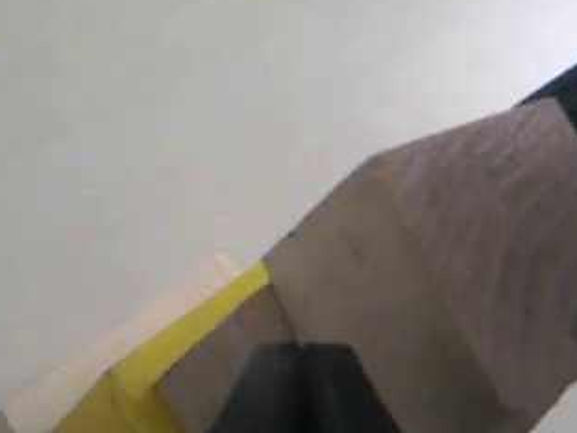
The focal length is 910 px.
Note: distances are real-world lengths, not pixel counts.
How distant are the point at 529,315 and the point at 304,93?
306 mm

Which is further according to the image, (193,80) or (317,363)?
(193,80)

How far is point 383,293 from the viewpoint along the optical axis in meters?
0.128

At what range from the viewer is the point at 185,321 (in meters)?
0.200

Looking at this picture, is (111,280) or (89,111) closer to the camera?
(111,280)

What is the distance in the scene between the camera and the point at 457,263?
122mm

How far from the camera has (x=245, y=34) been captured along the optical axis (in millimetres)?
419

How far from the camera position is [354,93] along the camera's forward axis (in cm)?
43.2

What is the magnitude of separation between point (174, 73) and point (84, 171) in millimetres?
65

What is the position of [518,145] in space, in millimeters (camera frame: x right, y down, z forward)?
(33, -10, 129)

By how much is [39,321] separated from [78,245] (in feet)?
0.107

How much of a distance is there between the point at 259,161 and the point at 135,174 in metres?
0.057

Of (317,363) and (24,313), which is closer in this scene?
(317,363)

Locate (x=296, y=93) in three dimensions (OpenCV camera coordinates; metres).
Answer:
(0.004, -0.057, 0.417)

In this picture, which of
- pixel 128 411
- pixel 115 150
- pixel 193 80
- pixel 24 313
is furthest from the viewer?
pixel 193 80

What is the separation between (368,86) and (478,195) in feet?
1.047

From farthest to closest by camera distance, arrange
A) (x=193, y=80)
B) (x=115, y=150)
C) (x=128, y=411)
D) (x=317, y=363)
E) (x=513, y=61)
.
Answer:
(x=513, y=61) > (x=193, y=80) > (x=115, y=150) > (x=128, y=411) > (x=317, y=363)

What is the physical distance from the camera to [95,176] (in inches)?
14.13

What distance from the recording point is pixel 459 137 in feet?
0.417

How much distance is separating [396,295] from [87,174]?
25.1cm

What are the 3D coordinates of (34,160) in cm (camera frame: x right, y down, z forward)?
(-9.8, -2.2, 35.1)

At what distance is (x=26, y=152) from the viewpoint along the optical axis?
351 millimetres

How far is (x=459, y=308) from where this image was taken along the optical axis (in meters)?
0.121
